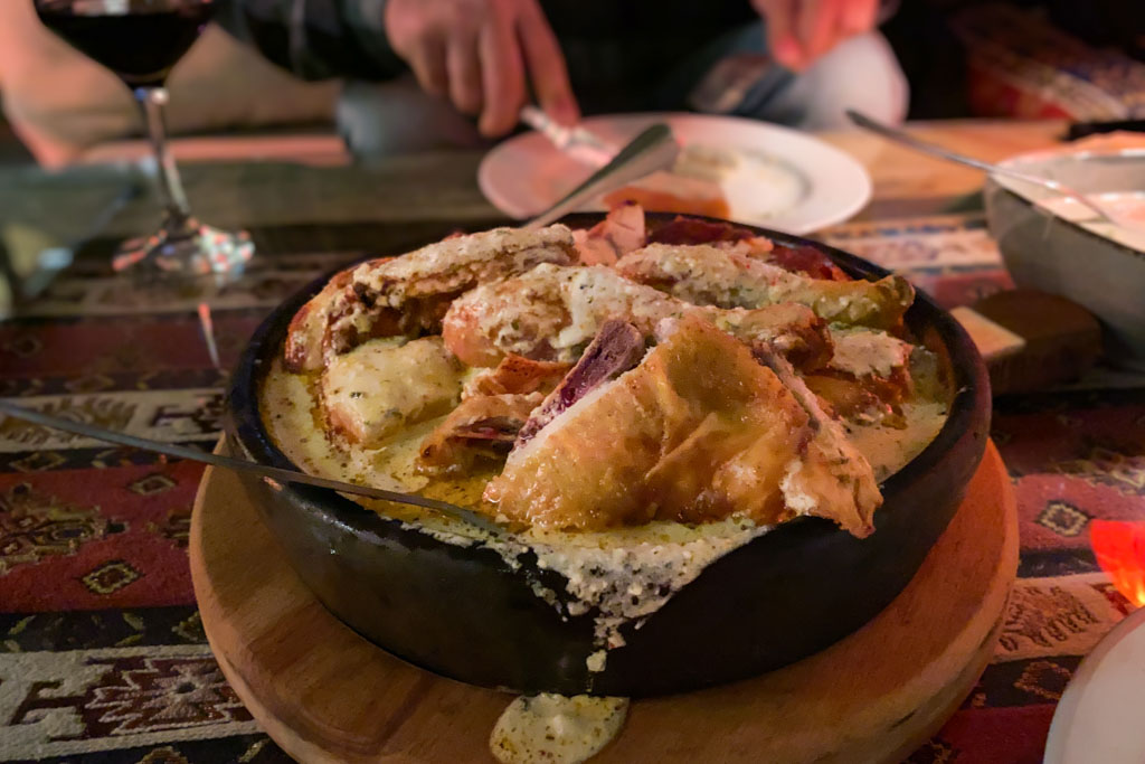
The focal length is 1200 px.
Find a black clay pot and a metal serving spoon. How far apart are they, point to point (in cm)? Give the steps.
Black clay pot: at (681, 633), depth ≈ 38.1 cm
Metal serving spoon: at (618, 171), depth ≈ 59.8 cm
Difference in the image plane ≈ 18.5 cm
Depth difference = 59.8 − 38.1 = 21.7 cm
Total distance = √(difference in the image plane² + depth difference²) = √(18.5² + 21.7²) = 28.5 cm
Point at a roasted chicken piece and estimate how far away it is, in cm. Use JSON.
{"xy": [687, 449], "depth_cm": 38.9}
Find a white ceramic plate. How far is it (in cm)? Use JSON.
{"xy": [753, 189], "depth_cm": 83.3}
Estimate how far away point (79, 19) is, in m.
0.674
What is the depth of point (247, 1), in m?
0.970
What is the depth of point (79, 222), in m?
0.869
